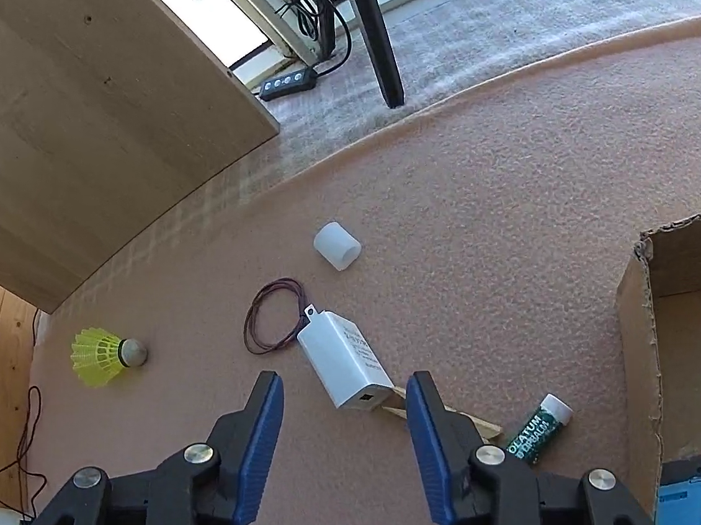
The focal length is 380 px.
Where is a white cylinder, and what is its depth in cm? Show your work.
Pixel: (332, 240)
Opposite edges: (320, 229), (353, 261)
Apparent size = sqrt((353 - 320)^2 + (261 - 229)^2) = 46 px
Real size ≈ 3.0 cm
Depth = focal length * real size / apparent size = 380 * 3.0 / 46 = 24.8 cm
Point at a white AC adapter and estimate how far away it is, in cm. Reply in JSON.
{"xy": [353, 377], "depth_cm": 17.5}
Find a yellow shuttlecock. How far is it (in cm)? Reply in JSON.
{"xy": [101, 355], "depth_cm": 30.8}
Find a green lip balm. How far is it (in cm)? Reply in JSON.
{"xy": [553, 414], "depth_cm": 14.0}
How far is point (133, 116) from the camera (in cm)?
29.3
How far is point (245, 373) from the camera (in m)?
0.254
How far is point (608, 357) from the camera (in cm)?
14.5
